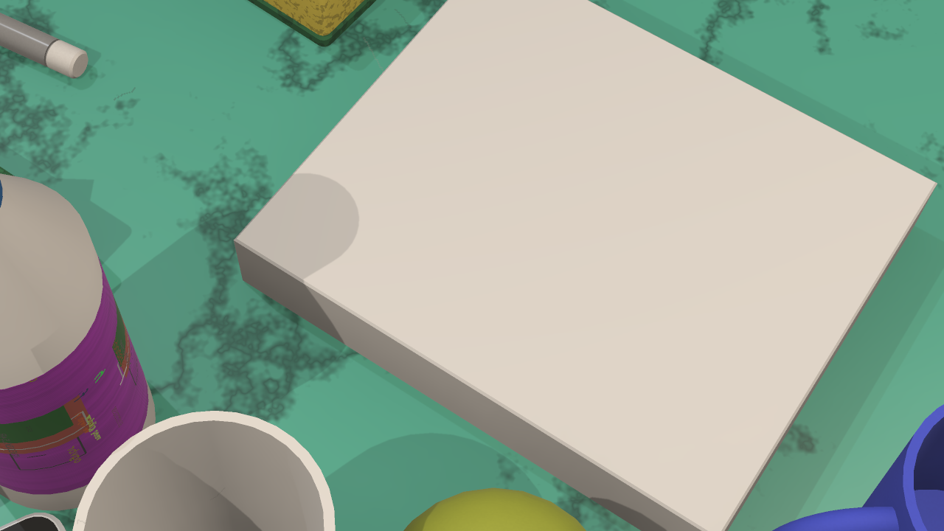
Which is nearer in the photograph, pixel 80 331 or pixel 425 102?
pixel 80 331

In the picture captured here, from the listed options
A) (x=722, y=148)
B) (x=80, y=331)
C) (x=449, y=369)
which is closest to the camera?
(x=80, y=331)

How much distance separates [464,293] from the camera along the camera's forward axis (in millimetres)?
497

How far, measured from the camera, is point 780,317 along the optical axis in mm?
495

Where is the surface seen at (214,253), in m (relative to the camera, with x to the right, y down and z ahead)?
(-0.094, -0.004, 0.537)

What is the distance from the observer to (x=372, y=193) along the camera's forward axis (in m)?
0.516

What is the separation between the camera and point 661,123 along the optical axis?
53.4cm

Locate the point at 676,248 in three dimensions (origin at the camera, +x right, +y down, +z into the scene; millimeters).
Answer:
(71, -6, 508)

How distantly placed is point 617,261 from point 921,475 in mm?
123

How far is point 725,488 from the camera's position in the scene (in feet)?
1.522

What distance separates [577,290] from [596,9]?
124 millimetres

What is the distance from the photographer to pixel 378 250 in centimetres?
50.5

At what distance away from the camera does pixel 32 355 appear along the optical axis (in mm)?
398

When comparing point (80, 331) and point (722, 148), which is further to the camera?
point (722, 148)

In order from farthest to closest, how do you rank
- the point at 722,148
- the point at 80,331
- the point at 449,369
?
the point at 722,148 → the point at 449,369 → the point at 80,331

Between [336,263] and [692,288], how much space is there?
12.2 cm

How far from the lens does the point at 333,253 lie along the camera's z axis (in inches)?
19.82

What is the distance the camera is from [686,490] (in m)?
0.463

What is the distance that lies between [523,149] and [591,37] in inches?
2.29

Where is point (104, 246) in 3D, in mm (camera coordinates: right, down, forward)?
(-135, -7, 537)

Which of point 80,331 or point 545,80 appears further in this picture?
point 545,80

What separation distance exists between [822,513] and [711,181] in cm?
14.3

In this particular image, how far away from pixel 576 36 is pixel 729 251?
0.348ft
